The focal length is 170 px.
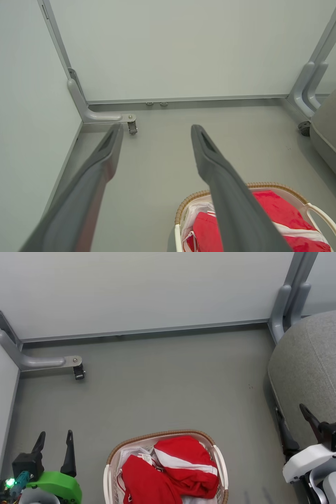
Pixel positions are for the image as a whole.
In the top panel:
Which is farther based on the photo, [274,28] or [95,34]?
[274,28]

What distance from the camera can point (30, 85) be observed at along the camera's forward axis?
0.352m

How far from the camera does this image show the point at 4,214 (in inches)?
10.95

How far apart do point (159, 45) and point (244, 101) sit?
0.532 meters

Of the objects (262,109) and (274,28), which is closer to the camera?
(274,28)

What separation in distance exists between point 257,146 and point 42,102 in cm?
72.6

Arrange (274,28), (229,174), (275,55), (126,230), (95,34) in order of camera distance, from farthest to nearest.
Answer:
1. (275,55)
2. (274,28)
3. (95,34)
4. (126,230)
5. (229,174)

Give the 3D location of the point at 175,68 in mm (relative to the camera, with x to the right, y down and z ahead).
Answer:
(32, -224, 667)

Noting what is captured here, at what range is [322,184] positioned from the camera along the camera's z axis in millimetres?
581

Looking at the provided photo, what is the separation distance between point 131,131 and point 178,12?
1.430ft

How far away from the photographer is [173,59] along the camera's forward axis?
637mm

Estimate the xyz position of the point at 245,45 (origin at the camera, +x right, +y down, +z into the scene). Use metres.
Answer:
(0.282, -0.295, 0.634)

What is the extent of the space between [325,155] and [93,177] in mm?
753

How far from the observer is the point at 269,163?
63.1 centimetres

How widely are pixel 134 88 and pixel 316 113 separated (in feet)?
2.166

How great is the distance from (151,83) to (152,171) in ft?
1.142

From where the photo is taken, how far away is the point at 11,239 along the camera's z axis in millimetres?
292

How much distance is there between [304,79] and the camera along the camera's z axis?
74.8cm

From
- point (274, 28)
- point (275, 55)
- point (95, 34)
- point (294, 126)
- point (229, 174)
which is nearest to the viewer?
point (229, 174)

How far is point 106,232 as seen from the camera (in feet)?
1.491

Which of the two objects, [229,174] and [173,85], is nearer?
[229,174]

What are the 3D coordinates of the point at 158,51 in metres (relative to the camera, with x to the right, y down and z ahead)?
(-0.034, -0.270, 0.612)

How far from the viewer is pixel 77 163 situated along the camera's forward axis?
1.959 ft
